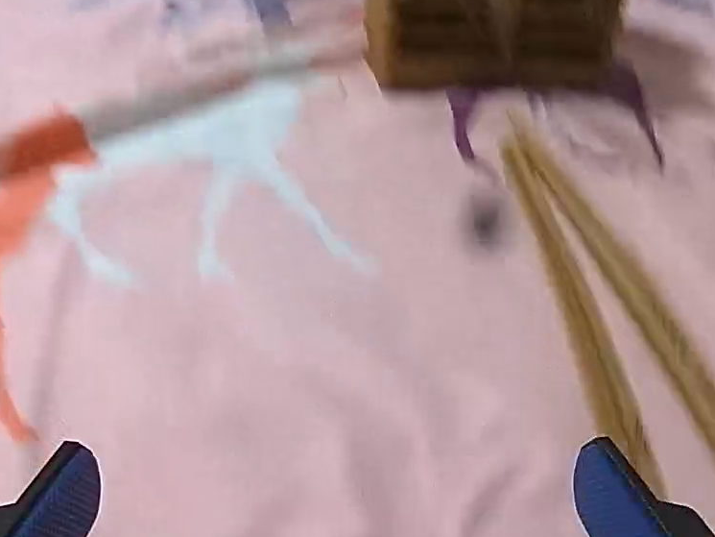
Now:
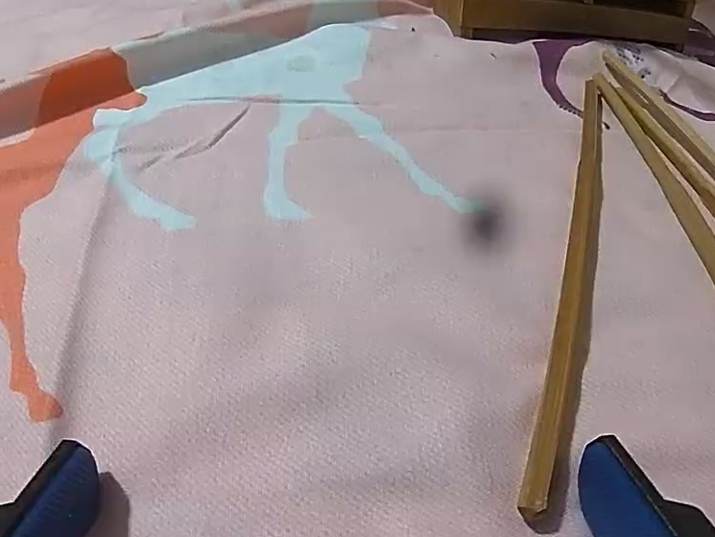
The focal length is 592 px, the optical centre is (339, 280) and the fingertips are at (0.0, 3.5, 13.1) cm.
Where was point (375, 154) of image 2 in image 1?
[294, 216]
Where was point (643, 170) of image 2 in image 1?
[534, 225]
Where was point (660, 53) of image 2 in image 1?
[574, 98]
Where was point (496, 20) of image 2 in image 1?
[418, 75]
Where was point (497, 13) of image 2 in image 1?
[419, 69]
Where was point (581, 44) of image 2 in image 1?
[496, 96]
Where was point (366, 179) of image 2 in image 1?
[284, 241]
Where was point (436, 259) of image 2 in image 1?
[342, 316]
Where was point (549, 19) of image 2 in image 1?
[468, 71]
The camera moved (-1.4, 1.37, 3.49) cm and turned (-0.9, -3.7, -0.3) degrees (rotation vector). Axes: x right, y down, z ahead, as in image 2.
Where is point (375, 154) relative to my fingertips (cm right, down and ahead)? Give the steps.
Same point in image 1: (294, 216)
Lens distortion: small
With the camera's turn undone = (294, 216) rotated by (0.9, 3.7, 0.3) degrees = (333, 207)
Disparity in y = 207 - 154 = 53 px
Pixels from centre = 207 - 280 = -73 px
Depth = (focal length * move down - pixels from centre * move ahead) / disparity = (592 * 1.37 - (-73) * 3.49) / 53 = (811.04 - (-254.77)) / 53 = 1065.81 / 53 = 20.1 cm
Right of the camera = (x - centre x) * depth / focal length = (375 - 339) * 20.1 / 592 = 1.2 cm
Down from the camera = (y - centre y) * depth / focal length = (154 - 280) * 20.1 / 592 = -4.3 cm
From the fingertips = (right, down, depth) - fingertips = (1.2, -4.3, 20.1) - (0.0, 3.5, 13.1) = (1.2, -7.8, 7.0) cm
If I closed now, would that point be between the fingertips? no
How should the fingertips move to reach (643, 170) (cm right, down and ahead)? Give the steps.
Same point in image 1: (534, 225)
Lens distortion: too large to triangulate
Depth by eye ≈ 19.0 cm
Right of the camera ≈ 10.9 cm
Down from the camera ≈ -4.0 cm
From the fingertips = (right, down, depth) - fingertips = (10.9, -4.0, 19.0) - (0.0, 3.5, 13.1) = (10.9, -7.5, 5.9) cm
If I closed now, would that point be between the fingertips? no
